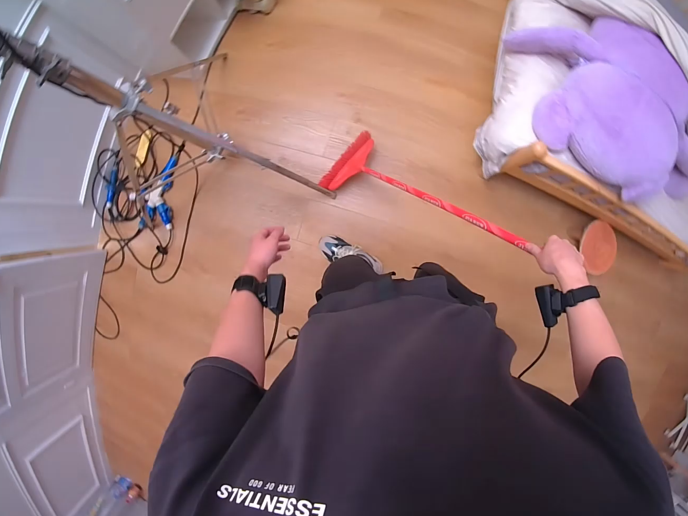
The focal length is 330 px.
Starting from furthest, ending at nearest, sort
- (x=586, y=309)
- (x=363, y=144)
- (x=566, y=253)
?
(x=363, y=144), (x=566, y=253), (x=586, y=309)

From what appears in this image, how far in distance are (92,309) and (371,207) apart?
1.724 meters

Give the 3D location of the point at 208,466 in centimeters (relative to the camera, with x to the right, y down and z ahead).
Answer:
(-12.3, 18.0, 22.1)

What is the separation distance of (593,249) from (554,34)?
102.6 cm

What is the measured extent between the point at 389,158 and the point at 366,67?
1.595ft

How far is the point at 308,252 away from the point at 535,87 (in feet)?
3.780

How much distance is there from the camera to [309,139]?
4.678 feet

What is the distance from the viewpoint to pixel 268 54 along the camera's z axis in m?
1.392

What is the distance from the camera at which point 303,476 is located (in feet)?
0.645

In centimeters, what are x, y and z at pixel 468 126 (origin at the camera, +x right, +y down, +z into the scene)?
(60.5, -65.8, 143.1)

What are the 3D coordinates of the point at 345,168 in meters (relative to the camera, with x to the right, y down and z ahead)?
(0.002, -0.363, 1.286)

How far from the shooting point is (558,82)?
2.924 ft

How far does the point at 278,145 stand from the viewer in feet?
4.798

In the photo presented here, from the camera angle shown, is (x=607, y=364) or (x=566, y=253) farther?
(x=566, y=253)

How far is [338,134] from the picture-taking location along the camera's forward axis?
1402 mm

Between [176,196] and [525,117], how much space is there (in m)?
1.571

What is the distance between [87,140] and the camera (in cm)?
116.8

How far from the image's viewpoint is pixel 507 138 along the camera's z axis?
1.005 meters

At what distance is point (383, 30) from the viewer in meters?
1.339

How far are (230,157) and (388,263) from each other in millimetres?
866

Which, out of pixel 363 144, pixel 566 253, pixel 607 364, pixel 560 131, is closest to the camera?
pixel 607 364

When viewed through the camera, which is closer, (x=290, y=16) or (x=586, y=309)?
(x=586, y=309)

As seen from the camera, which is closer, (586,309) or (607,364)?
(607,364)
